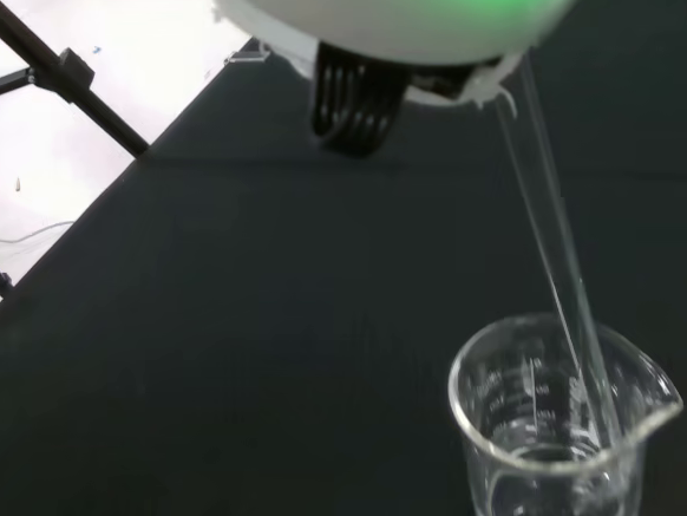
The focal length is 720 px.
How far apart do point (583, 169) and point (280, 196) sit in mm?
214

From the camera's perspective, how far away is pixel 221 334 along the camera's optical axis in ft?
1.439

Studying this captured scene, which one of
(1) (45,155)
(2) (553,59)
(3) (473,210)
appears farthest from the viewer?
(1) (45,155)

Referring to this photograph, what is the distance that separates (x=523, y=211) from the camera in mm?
467

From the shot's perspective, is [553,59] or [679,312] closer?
[679,312]

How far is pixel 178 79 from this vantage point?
242.3 cm

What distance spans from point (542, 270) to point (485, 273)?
3.2 cm

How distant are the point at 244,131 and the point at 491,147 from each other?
21.4 cm

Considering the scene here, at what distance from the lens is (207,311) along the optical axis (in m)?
0.457

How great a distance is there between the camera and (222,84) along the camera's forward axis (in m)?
0.696

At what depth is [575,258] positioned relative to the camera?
0.425 m

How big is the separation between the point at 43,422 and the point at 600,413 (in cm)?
30.3

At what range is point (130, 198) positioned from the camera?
575 millimetres

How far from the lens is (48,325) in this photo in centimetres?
47.9

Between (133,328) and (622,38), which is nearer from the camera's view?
(133,328)

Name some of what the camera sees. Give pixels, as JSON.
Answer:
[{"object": "beaker", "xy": [553, 437]}]

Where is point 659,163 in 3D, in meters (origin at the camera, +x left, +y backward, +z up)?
(-0.205, -0.475, 0.062)

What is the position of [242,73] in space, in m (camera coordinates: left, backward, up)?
(0.099, -0.705, 0.180)
